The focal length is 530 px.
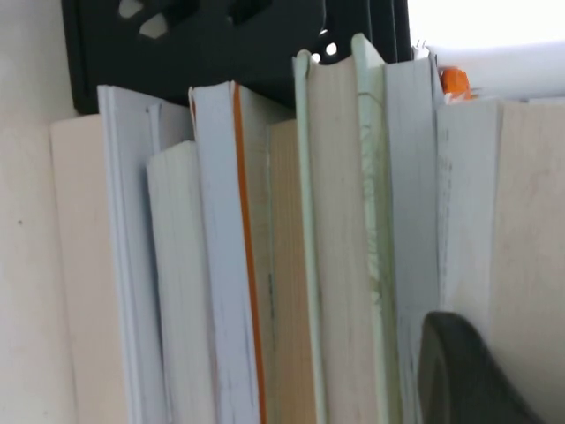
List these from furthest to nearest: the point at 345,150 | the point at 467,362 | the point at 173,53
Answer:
the point at 173,53 > the point at 345,150 > the point at 467,362

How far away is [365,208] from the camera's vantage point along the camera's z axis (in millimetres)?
153

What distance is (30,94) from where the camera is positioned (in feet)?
0.629

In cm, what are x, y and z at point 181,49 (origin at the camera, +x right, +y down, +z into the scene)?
(-3.5, -6.0, 19.1)

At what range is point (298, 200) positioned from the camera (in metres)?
0.171

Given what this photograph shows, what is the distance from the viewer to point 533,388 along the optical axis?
0.103 m

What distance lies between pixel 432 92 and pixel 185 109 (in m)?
0.083

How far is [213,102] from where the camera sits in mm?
168

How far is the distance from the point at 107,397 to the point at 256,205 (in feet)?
0.277

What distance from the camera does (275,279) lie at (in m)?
0.176

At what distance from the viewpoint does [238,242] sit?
168 millimetres

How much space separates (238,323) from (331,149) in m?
0.062

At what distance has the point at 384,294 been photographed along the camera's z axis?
0.156 metres

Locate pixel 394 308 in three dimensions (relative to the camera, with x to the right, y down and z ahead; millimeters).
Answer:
(35, 27, 162)

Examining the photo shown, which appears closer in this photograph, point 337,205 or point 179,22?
point 337,205

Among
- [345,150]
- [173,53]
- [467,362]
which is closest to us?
[467,362]

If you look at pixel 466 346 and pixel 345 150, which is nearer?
pixel 466 346

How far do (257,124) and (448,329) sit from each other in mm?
100

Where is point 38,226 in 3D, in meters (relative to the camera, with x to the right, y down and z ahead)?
(-0.085, 0.003, 0.189)

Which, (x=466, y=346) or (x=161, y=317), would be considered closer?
(x=466, y=346)

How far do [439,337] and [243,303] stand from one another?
81 millimetres

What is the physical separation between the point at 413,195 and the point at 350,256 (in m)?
0.026

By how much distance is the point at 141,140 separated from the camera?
17.6 cm
